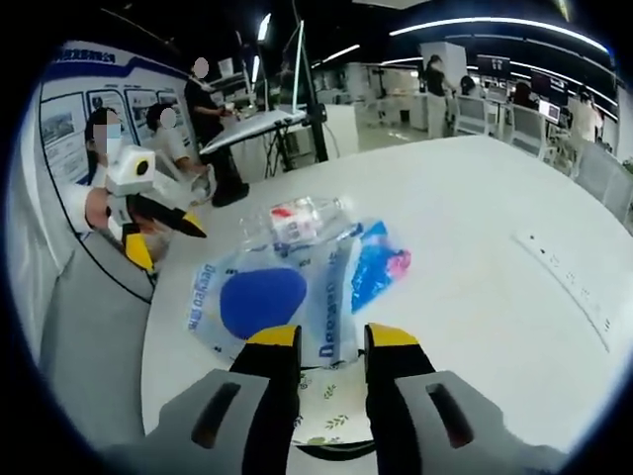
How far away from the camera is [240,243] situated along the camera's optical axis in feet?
1.052

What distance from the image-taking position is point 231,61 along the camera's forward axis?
9.999ft

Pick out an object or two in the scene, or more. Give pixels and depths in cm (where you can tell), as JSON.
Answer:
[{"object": "flat power strip", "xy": [569, 282]}, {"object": "pouch", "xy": [262, 297], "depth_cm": 18.3}, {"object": "cup", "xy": [328, 401], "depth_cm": 13.2}]

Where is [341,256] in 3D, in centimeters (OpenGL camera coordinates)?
(1.1, -2.1, -16.4)

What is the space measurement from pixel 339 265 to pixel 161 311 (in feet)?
0.923

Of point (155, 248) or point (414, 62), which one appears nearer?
point (155, 248)

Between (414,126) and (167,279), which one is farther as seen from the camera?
(414,126)

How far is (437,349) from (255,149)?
1816mm

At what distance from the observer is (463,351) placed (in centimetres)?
13.9

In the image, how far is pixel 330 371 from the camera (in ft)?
0.340

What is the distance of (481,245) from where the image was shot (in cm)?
23.2

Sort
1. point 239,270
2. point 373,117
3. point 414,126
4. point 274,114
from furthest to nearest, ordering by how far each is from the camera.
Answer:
point 373,117 > point 414,126 > point 274,114 > point 239,270

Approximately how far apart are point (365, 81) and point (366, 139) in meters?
2.193

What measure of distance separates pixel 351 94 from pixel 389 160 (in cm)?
472.2

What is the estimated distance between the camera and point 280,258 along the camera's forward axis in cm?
21.2

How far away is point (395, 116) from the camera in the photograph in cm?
386.0

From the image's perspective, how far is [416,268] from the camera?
230 mm

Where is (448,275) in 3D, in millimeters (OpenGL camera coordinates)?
(141, -52, -211)
